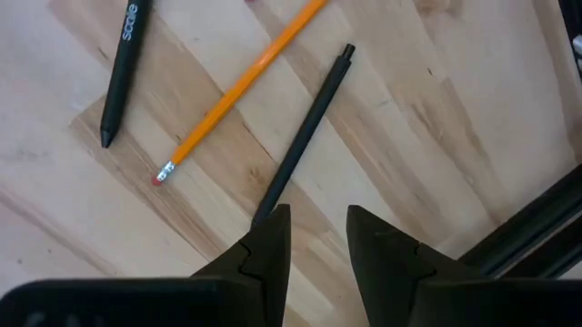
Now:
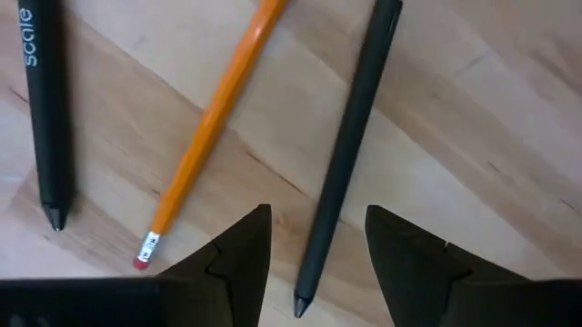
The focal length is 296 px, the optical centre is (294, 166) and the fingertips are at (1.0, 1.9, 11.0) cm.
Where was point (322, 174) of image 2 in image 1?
[284, 148]
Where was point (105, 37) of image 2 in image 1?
[173, 32]
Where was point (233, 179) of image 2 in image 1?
[230, 139]
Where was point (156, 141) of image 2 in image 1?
[187, 104]
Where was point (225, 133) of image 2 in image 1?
[232, 109]
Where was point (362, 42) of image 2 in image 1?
[325, 77]
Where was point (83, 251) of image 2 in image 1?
[113, 167]
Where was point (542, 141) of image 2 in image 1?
[410, 157]
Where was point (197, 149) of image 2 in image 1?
[213, 116]
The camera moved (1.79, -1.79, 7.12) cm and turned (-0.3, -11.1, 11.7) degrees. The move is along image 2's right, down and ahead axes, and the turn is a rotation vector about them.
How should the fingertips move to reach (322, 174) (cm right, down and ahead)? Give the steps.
In image 1: (284, 148)
Lens distortion: small
With the camera's turn undone = (284, 148) rotated by (0.3, 11.1, -11.7) degrees = (338, 143)
Disparity in y = 143 - 174 = -31 px
Pixels from centre = 143 - 166 = -23 px
Depth = (focal length × move down - pixels from centre × move ahead) / disparity = (296 × (-1.79) - (-23) × 7.12) / (-31) = (-529.84 - (-163.76)) / (-31) = -366.08 / (-31) = 11.8 cm
Right of the camera = (x - centre x) × depth / focal length = (322 - 294) × 11.8 / 296 = 1.1 cm
Down from the camera = (y - centre y) × depth / focal length = (174 - 166) × 11.8 / 296 = 0.3 cm
From the fingertips = (right, down, depth) - fingertips = (1.1, 0.3, 11.8) - (1.0, 1.9, 11.0) = (0.1, -1.6, 0.8) cm
If I closed now, would that point be between the fingertips? maybe
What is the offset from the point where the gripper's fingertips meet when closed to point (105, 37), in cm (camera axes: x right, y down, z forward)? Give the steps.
In image 1: (173, 32)
Lens distortion: small
With the camera's turn undone = (173, 32) rotated by (0.3, 11.1, -11.7) degrees = (213, 59)
Disparity in x = 213 - 105 = 108 px
Pixels from centre = 213 - 294 = -81 px
Depth = (focal length × move right - pixels from centre × move ahead) / disparity = (296 × 1.79 - (-81) × 7.12) / 108 = (529.84 - (-576.72)) / 108 = 1106.56 / 108 = 10.2 cm
Right of the camera = (x - centre x) × depth / focal length = (105 - 294) × 10.2 / 296 = -6.5 cm
Down from the camera = (y - centre y) × depth / focal length = (37 - 166) × 10.2 / 296 = -4.4 cm
From the fingertips = (right, down, depth) - fingertips = (-6.5, -4.4, 10.2) - (1.0, 1.9, 11.0) = (-7.5, -6.3, -0.8) cm
If I closed now, would that point be between the fingertips? no
